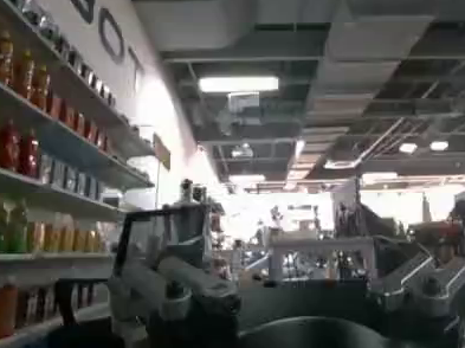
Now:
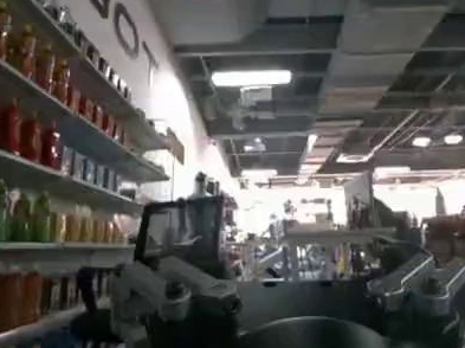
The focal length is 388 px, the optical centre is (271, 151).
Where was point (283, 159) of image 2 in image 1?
[271, 164]
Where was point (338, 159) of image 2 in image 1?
[326, 165]
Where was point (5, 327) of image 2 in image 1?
out of view
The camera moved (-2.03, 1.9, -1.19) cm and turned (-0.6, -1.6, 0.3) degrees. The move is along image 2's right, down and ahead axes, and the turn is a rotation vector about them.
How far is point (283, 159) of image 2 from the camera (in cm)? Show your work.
Match in image 1: (271, 164)
Lens distortion: small
With the camera's turn undone = (271, 164) rotated by (0.6, 1.6, -0.3) degrees = (282, 160)
Disparity in x = 282 − 283 = -1 px, too small to triangulate
Estimated depth ≈ 454.3 cm
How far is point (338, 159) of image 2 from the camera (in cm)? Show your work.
Match in image 1: (326, 165)
Lens distortion: small
With the camera's turn undone = (326, 165) rotated by (0.6, 1.6, -0.3) degrees = (337, 161)
Disparity in y = 161 − 159 = 2 px, too small to triangulate
Estimated depth ≈ 449.4 cm
